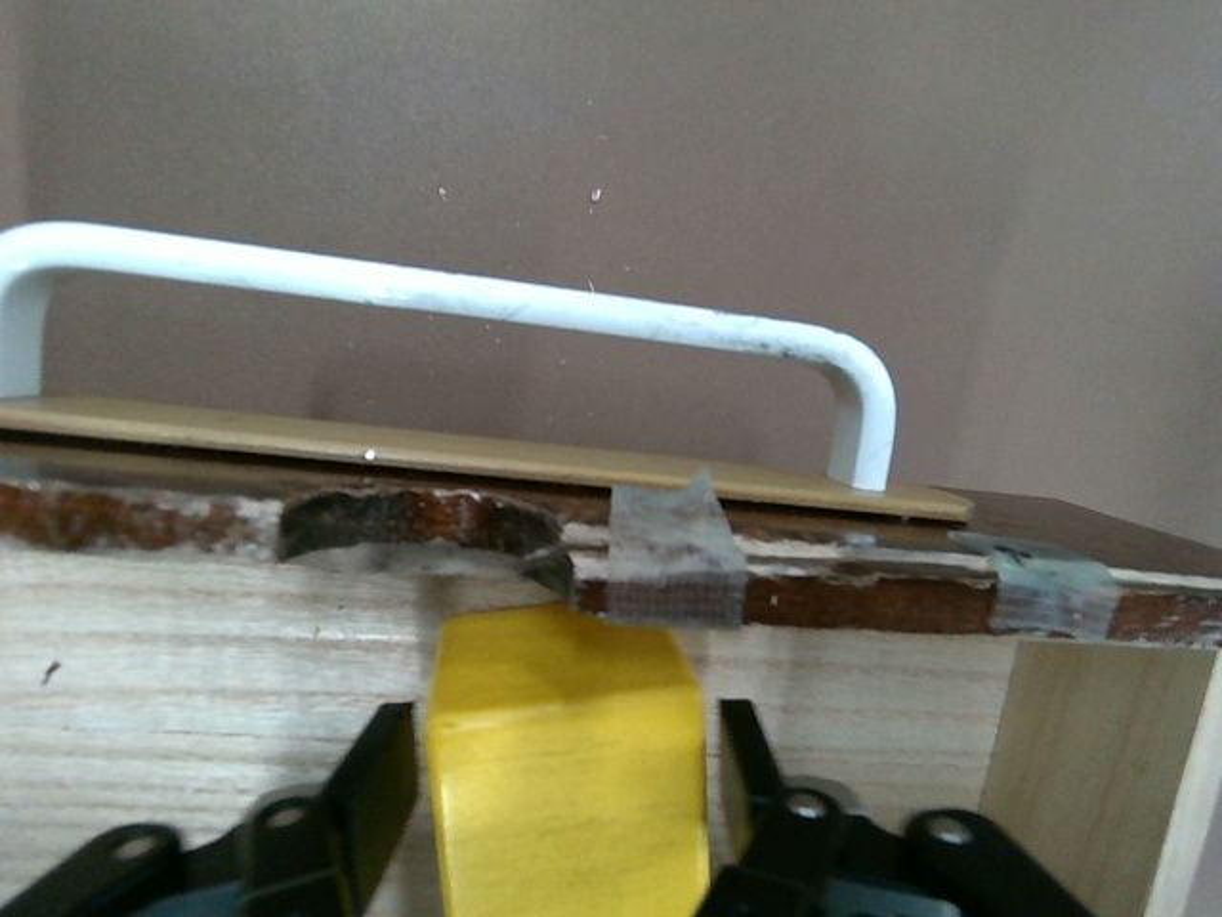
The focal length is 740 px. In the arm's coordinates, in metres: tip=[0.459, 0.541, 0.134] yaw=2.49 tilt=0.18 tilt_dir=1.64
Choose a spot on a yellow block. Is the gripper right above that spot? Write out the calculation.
Yellow block: pixel (566, 717)
Where the gripper would land: (567, 730)
Gap right in the image ≈ -0.001 m
Gap up in the image ≈ 0.027 m
Image right, in the arm's axes = (cos(yaw), sin(yaw)) = (cos(2.49), sin(2.49)) = (-0.795, 0.606)
Image up, in the arm's axes = (-sin(yaw), cos(yaw)) = (-0.606, -0.795)
Move = gap right * image right + gap up * image up = -0.001 * (-0.795, 0.606) + 0.027 * (-0.606, -0.795) = (-0.016, -0.022) m
Goal = tip + move = (0.459, 0.541) + (-0.016, -0.022) = (0.443, 0.519) m
Distance to move = sqrt((-0.016)^2 + (-0.022)^2) = 0.027 m
Lined up (within 0.02 m)? 0.027 >= 0.02, so no
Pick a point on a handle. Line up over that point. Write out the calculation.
Handle: pixel (41, 253)
Where the gripper would land: (567, 730)
Gap right in the image ≈ -0.080 m
Gap up in the image ≈ 0.102 m
Image right, in the arm's axes = (cos(yaw), sin(yaw)) = (cos(2.49), sin(2.49)) = (-0.795, 0.606)
Image up, in the arm's axes = (-sin(yaw), cos(yaw)) = (-0.606, -0.795)
Move = gap right * image right + gap up * image up = -0.080 * (-0.795, 0.606) + 0.102 * (-0.606, -0.795) = (0.002, -0.130) m
Goal = tip + move = (0.459, 0.541) + (0.002, -0.130) = (0.461, 0.411) m
Distance to move = sqrt(0.002^2 + (-0.130)^2) = 0.130 m
Already lined up (within 0.02 m)? 0.130 >= 0.02, so no
